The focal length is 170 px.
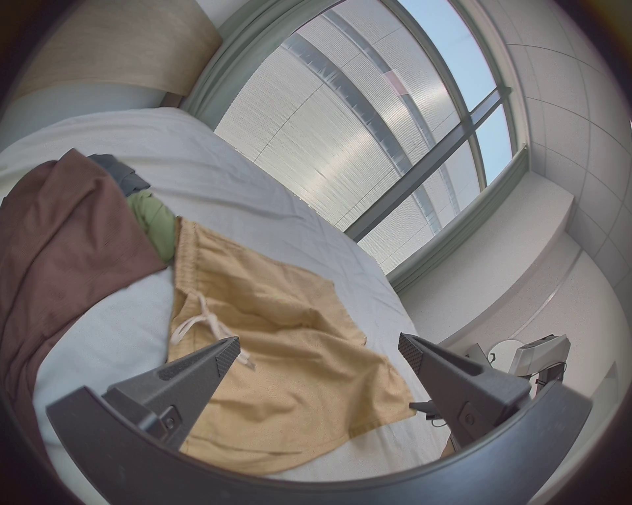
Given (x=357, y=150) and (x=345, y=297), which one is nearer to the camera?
(x=345, y=297)

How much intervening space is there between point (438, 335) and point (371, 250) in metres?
1.261

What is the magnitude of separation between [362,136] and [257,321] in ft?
4.352

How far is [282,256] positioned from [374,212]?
46.74 inches

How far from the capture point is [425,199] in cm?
139.0

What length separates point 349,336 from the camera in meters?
0.410

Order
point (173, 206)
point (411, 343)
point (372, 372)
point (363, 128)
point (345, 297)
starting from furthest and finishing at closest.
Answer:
point (363, 128) > point (345, 297) > point (372, 372) > point (173, 206) > point (411, 343)

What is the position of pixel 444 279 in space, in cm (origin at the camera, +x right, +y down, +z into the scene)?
(150.7, 30.8, 168.2)

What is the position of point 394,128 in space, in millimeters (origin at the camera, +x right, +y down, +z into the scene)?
(598, -953, 1046)

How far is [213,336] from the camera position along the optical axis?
176 millimetres

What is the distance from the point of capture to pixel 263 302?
23.7 cm

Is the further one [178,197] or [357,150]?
[357,150]

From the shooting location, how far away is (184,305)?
0.532ft

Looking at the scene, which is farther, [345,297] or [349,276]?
[349,276]

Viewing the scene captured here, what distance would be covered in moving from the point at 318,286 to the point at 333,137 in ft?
3.476

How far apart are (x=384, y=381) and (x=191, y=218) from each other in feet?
1.715

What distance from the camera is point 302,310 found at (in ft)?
0.935

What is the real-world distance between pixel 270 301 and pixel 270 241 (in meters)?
0.255

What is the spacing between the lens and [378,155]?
1.165 meters

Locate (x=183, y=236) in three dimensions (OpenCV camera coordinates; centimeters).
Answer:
(-19.1, -2.4, 20.6)

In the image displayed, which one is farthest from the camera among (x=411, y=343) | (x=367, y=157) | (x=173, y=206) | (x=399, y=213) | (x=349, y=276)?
(x=399, y=213)

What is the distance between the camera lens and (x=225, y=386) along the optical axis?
14.7 centimetres

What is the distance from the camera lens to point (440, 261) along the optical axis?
5.701 ft
